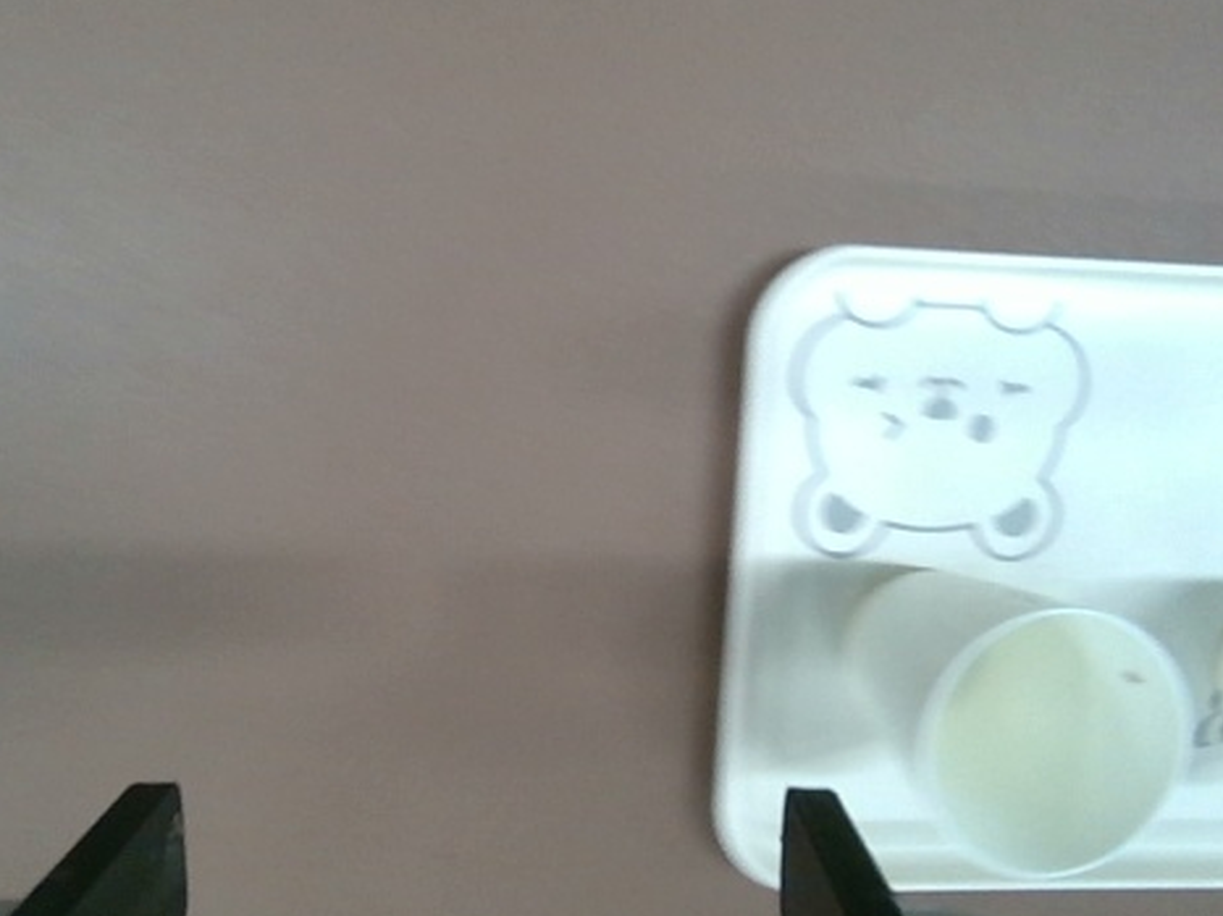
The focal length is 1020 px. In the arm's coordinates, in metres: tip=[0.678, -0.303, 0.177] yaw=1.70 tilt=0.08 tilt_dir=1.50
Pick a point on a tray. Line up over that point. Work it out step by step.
Tray: at (1135, 439)
Going straight down, the gripper lands at: (473, 589)
Offset right in the picture: about 0.230 m
Offset up in the picture: about 0.044 m
Picture right, in the arm's axes = (cos(yaw), sin(yaw)) = (cos(1.70), sin(1.70)) = (-0.129, 0.992)
Picture up, in the arm's axes = (-sin(yaw), cos(yaw)) = (-0.992, -0.129)
Move = offset right * picture right + offset up * picture up = 0.230 * (-0.129, 0.992) + 0.044 * (-0.992, -0.129) = (-0.073, 0.222) m
New position = tip + move = (0.678, -0.303) + (-0.073, 0.222) = (0.605, -0.081) m
Distance to move = sqrt((-0.073)^2 + 0.222^2) = 0.234 m
Lined up before moving (within 0.02 m)? 0.234 >= 0.02, so no
